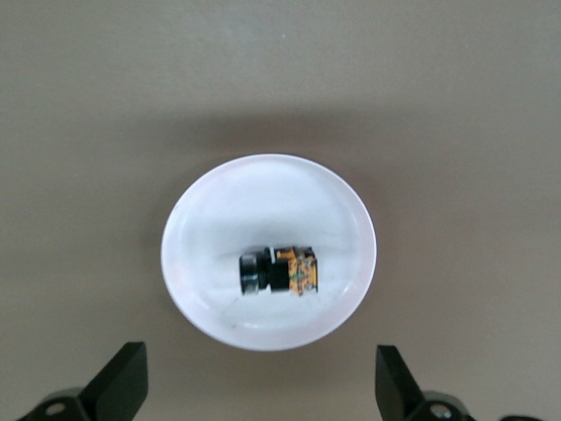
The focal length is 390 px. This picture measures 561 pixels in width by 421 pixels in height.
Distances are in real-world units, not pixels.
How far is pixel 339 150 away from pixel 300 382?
0.238m

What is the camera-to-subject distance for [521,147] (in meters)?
0.337

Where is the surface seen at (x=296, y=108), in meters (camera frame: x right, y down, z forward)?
(0.013, -0.083, 0.319)

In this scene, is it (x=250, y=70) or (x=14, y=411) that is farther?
(x=14, y=411)

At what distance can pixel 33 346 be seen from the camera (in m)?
0.372

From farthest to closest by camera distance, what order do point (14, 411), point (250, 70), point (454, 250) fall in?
point (14, 411) > point (454, 250) > point (250, 70)

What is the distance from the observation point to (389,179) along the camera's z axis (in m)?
0.340

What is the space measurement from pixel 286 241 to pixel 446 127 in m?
0.169

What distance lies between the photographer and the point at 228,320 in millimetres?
368

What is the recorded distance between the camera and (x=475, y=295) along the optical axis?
1.240 feet

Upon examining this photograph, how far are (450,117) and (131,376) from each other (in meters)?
0.305

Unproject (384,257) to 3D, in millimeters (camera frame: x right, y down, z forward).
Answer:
(97, 44, 362)

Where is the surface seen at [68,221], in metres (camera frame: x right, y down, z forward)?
(-0.182, 0.010, 0.338)

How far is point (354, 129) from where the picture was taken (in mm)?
326

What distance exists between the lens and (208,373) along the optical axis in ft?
1.279

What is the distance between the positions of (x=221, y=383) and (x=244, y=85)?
28.8 cm

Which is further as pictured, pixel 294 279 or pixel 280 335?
pixel 280 335

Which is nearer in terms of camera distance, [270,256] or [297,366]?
[270,256]

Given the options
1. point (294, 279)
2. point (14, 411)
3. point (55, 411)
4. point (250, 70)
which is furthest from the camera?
point (14, 411)

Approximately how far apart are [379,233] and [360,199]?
0.038 m

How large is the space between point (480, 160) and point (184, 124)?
0.256 m

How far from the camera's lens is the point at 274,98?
316 mm

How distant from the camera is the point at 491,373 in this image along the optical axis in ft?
1.333
